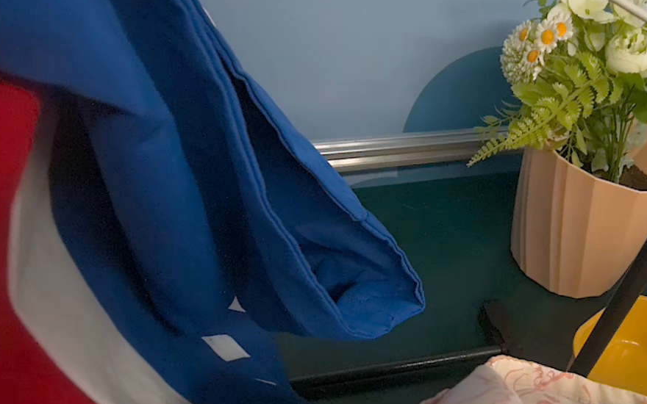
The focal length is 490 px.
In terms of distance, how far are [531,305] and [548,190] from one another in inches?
5.58

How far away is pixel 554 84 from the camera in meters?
0.391

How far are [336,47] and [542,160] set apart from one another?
0.276 metres

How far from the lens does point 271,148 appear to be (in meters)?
0.234

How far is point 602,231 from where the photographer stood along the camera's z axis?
0.473 metres

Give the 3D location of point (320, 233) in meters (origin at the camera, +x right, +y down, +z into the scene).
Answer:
(0.001, 0.016, 0.258)

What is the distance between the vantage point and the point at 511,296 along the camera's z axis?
21.98 inches

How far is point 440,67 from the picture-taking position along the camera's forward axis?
2.137ft

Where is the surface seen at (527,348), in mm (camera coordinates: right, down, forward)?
(227, 154, 506)

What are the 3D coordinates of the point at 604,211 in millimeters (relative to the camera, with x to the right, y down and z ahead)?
(290, 9, 459)

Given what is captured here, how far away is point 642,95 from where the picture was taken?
388 millimetres

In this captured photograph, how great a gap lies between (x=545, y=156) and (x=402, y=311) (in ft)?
1.086

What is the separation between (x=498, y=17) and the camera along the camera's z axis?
62.0cm

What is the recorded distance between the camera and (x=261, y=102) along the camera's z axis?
0.212 meters

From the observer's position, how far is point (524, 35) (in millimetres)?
434
